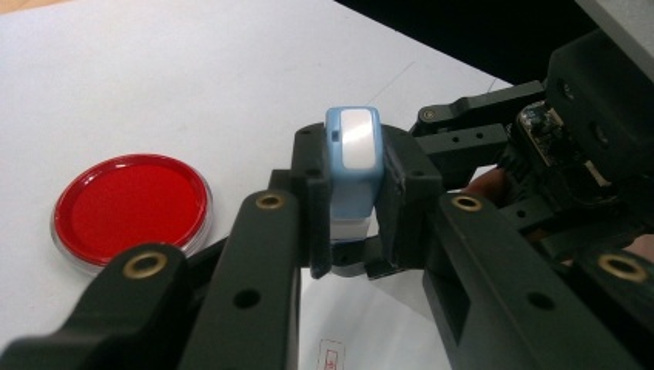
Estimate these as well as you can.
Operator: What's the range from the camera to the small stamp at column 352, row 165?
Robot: About 9.8 cm
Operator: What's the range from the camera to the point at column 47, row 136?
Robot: About 21.7 cm
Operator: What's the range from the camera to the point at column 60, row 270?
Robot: About 16.7 cm
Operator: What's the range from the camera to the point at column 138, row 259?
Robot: About 6.1 cm
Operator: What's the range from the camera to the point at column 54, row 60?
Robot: About 26.4 cm
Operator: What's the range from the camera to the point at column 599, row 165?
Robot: About 10.9 cm
